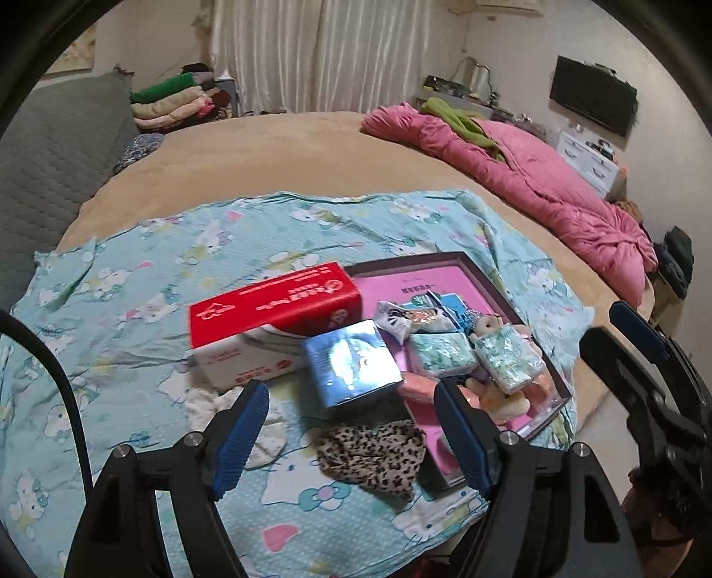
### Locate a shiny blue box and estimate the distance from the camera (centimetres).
352,362, 24.7 cm

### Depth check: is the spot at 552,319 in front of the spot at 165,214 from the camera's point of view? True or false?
true

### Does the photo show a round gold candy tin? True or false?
false

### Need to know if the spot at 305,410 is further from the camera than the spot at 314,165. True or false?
false

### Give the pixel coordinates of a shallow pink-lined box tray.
481,279

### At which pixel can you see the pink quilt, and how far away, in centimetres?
534,178, 70.3 cm

